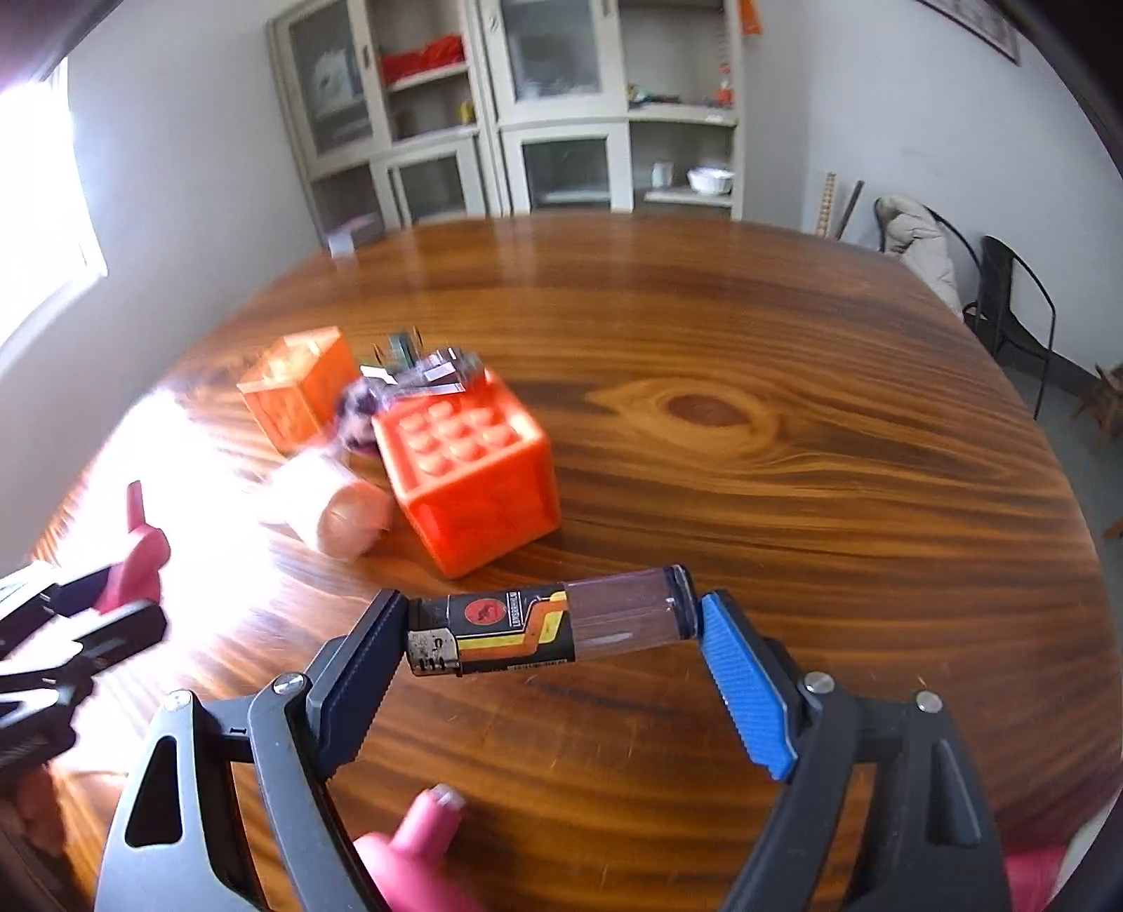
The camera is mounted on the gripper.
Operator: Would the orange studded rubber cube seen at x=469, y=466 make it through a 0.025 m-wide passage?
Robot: no
